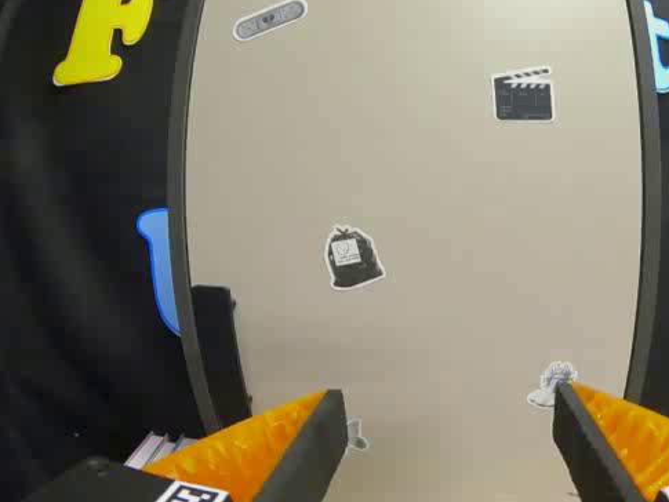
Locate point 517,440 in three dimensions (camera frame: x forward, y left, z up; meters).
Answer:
(0.302, -0.129, -0.173)

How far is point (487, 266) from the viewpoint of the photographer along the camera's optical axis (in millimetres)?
281

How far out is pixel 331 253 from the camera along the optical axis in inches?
11.76

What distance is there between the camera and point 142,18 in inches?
27.46

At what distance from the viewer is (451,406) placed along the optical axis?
304 millimetres

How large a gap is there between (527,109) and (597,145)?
55 millimetres

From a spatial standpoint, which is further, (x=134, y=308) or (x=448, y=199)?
(x=134, y=308)

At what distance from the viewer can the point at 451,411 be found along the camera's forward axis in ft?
1.000

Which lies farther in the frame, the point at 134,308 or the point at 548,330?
the point at 134,308

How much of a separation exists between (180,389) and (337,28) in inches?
30.85

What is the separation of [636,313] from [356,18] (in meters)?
0.310

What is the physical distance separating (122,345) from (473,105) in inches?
31.78

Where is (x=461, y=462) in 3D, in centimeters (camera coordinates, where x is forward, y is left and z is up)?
(31.3, -8.7, -19.5)

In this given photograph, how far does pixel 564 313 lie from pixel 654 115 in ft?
0.563

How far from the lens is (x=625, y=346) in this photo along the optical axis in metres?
0.270

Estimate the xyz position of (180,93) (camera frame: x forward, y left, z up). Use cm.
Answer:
(30.3, 12.0, 12.6)

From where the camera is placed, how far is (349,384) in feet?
1.026

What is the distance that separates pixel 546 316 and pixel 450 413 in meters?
0.108

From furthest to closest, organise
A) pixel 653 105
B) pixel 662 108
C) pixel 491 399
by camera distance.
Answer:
pixel 662 108 > pixel 491 399 > pixel 653 105

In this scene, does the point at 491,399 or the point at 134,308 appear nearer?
the point at 491,399

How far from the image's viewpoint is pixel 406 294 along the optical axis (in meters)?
0.294

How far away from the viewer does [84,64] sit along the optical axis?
2.352ft

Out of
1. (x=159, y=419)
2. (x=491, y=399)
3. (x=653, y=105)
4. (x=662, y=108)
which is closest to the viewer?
(x=653, y=105)
